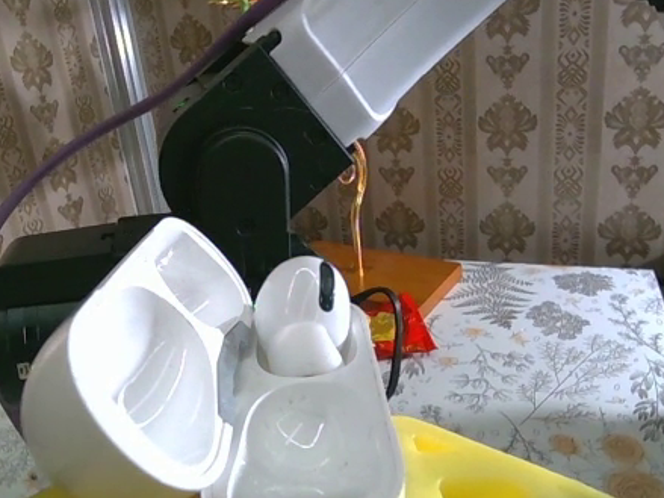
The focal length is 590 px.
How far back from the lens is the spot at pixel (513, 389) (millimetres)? 502 mm
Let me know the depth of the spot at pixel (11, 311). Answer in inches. 8.7 in
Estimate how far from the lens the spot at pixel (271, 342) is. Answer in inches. 3.2 in
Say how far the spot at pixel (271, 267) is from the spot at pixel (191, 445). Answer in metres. 0.161 m
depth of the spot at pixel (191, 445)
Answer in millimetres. 60 mm
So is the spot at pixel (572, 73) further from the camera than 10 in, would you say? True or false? true
